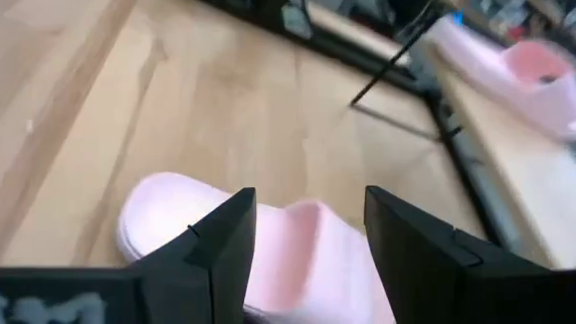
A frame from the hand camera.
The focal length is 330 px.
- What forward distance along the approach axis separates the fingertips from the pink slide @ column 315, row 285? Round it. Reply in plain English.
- Measured along the approach axis, the fingertips are short of the pink slide @ column 315, row 285 by 0.08 meters.
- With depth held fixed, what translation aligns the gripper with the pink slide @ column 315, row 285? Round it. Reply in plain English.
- In the plane normal to the approach direction, the tool must move to align with the pink slide @ column 315, row 285 by 0.02 meters right and 0.12 meters down.
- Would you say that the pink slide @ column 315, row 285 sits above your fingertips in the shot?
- No.
